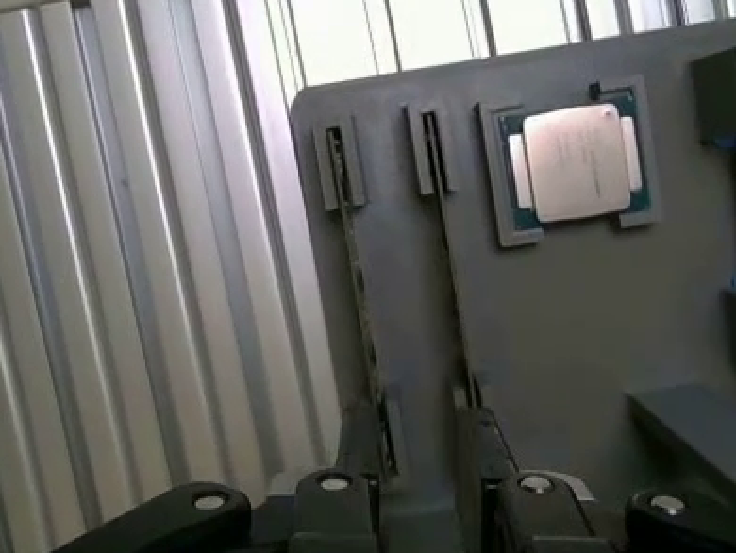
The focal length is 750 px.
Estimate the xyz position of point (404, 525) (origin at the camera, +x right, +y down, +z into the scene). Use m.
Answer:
(0.015, 0.100, 0.309)

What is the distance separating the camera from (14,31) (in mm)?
297

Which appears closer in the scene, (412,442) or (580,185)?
(580,185)

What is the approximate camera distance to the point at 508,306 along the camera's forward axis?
0.304 meters

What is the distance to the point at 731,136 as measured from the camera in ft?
0.898

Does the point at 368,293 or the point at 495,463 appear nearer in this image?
the point at 495,463

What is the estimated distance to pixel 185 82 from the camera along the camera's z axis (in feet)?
0.993

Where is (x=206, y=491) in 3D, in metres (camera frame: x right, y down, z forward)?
(-0.023, 0.030, 0.107)

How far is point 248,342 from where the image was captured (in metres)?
0.313

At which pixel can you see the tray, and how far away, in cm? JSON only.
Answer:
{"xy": [604, 321], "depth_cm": 30.5}

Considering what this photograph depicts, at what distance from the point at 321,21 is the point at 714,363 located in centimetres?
21.3

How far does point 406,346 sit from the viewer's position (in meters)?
0.306

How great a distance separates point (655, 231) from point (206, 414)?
0.655 feet

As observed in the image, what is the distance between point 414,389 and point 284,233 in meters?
0.083

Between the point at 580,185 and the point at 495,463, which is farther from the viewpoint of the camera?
the point at 580,185

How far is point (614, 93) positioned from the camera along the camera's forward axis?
0.940ft

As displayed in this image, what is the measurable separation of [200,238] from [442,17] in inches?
5.33

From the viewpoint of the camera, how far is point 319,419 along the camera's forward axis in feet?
1.037
